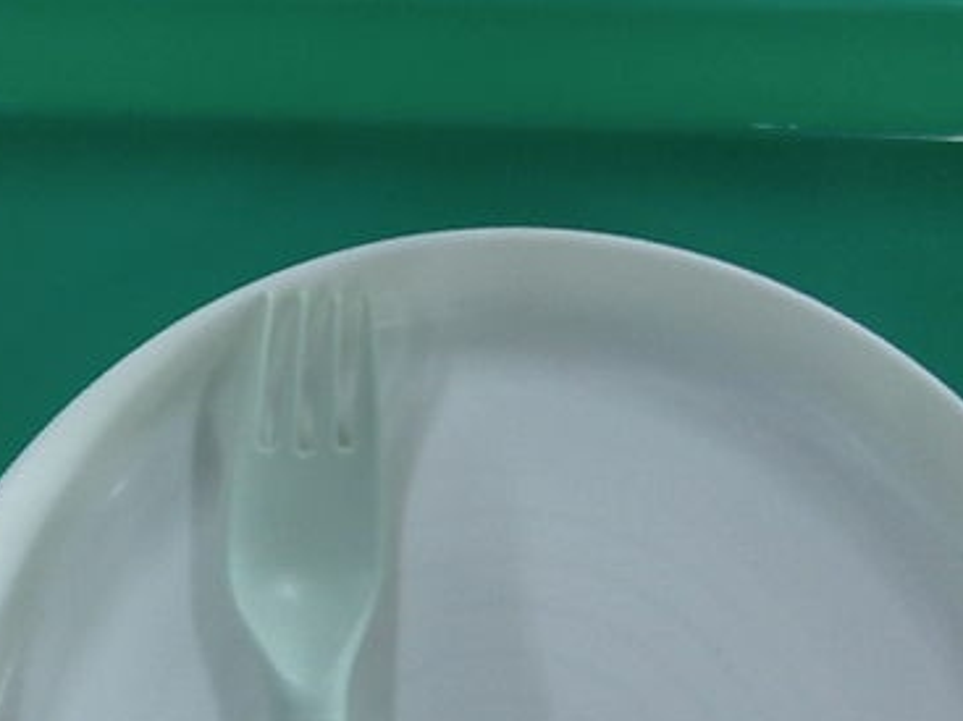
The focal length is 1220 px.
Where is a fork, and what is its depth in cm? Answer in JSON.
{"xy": [305, 520], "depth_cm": 18.4}
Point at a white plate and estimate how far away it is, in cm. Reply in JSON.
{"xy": [743, 651], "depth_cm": 18.5}
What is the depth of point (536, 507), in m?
0.188
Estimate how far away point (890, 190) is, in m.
0.199
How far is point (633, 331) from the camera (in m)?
0.186
